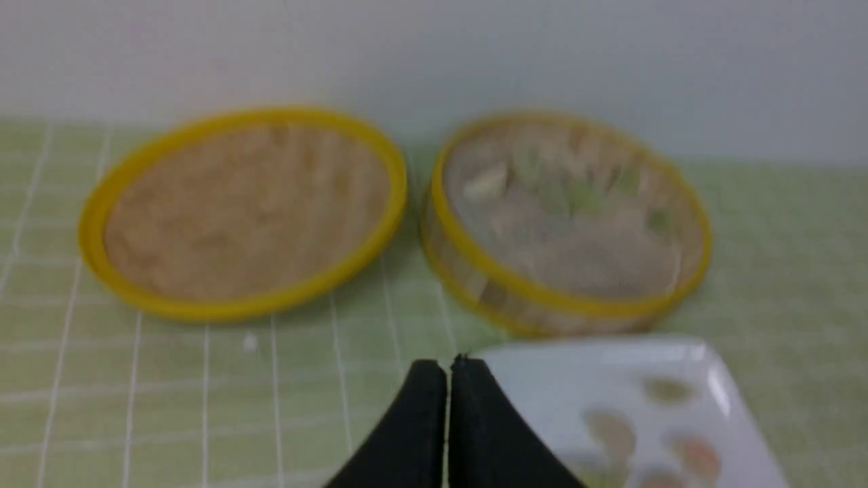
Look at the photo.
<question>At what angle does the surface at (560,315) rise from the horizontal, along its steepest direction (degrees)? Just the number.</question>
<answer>84</answer>
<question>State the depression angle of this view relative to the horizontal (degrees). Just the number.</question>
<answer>50</answer>
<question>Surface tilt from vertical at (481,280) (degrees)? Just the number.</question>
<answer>3</answer>
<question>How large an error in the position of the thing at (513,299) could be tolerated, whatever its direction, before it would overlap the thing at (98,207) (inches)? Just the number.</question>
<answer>0.9</answer>
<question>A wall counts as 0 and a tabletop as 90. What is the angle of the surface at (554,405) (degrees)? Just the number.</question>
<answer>90</answer>
